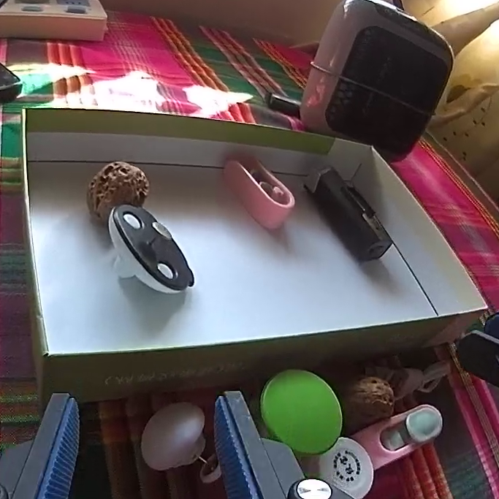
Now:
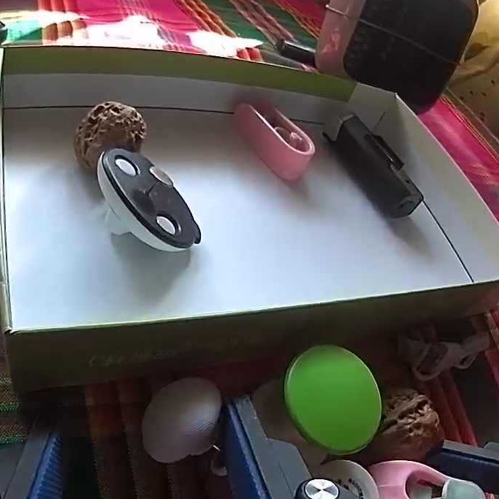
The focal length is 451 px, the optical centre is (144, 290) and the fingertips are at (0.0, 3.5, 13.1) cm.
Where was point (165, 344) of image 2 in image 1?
[165, 368]
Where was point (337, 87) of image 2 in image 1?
[317, 143]
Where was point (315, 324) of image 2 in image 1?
[291, 354]
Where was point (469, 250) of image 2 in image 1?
[435, 287]
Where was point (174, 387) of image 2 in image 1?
[166, 410]
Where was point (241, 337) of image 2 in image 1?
[227, 364]
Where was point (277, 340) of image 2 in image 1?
[257, 367]
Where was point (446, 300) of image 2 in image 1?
[411, 332]
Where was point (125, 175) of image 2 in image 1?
[131, 228]
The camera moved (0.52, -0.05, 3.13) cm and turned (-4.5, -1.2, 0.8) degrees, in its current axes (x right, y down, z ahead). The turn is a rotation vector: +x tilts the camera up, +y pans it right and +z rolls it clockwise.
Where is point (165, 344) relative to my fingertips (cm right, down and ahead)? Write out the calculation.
Same point in image 1: (165, 368)
Lens distortion: small
Without the rotation = (165, 368) rotated by (4.5, 1.2, -0.8) degrees = (175, 332)
Parallax in y = 332 - 344 = -12 px
Pixels from centre = 332 - 290 = 42 px
Depth = (focal length * move down - pixels from centre * move ahead) / parallax = (451 * (-0.05) - 42 * 3.13) / (-12) = (-22.55 - 131.46) / (-12) = -154.01 / (-12) = 12.8 cm
Right of the camera = (x - centre x) * depth / focal length = (165 - 144) * 12.8 / 451 = 0.6 cm
Down from the camera = (y - centre y) * depth / focal length = (344 - 290) * 12.8 / 451 = 1.5 cm
From the fingertips = (right, down, depth) - fingertips = (0.6, 1.5, 12.8) - (0.0, 3.5, 13.1) = (0.6, -2.0, -0.3) cm
Between the fingers? no
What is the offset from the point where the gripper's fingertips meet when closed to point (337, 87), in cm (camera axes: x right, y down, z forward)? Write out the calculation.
Same point in image 1: (317, 143)
Lens distortion: too large to triangulate
Estimated depth: about 22.8 cm
Right of the camera: about 11.3 cm
Down from the camera: about -11.9 cm
From the fingertips = (right, down, depth) - fingertips = (11.3, -11.9, 22.8) - (0.0, 3.5, 13.1) = (11.3, -15.4, 9.7) cm
Between the fingers? no
